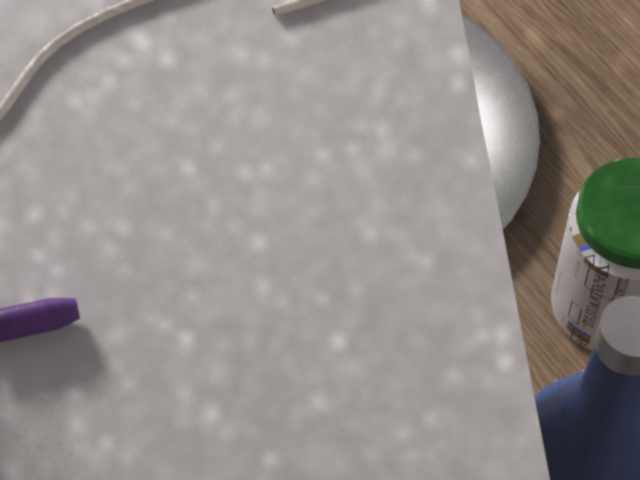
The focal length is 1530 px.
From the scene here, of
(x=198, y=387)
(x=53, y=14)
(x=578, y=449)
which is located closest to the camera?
(x=198, y=387)

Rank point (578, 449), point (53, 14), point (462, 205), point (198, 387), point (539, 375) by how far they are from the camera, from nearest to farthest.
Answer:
point (198, 387) → point (462, 205) → point (53, 14) → point (578, 449) → point (539, 375)

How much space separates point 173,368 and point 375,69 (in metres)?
0.12

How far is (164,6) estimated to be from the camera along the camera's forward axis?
50.9 centimetres

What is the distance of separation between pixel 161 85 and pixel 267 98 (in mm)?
35

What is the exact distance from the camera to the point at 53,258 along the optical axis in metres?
0.46

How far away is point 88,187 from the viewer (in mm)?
470

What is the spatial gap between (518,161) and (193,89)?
589 millimetres

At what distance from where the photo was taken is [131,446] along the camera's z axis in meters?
0.42

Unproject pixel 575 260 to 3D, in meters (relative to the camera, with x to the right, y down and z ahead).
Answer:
(0.155, 0.012, 0.930)

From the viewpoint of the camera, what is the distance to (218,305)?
44.7 cm

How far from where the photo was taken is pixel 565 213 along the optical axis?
3.448 feet

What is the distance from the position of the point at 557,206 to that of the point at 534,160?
36 mm

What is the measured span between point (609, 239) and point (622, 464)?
0.21 meters

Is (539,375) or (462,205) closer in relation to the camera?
(462,205)

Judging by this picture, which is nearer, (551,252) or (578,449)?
(578,449)

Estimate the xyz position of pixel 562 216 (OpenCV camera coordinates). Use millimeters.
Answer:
(166, -16, 1050)

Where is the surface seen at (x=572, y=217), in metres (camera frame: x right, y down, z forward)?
(0.153, -0.014, 0.928)

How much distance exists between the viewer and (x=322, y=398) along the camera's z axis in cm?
43.0

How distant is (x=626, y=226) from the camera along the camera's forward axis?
903 mm

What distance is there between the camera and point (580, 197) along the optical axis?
91.5 centimetres

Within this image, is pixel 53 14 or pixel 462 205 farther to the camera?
pixel 53 14

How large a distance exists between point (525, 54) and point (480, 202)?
2.234ft
